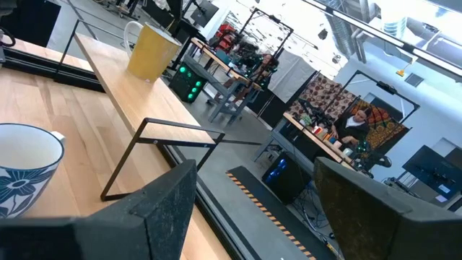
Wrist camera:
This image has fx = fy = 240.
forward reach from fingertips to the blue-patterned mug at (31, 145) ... 17.3 centimetres
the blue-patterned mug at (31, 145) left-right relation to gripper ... left
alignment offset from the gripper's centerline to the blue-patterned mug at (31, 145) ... left: 26.3 centimetres and down: 6.8 centimetres
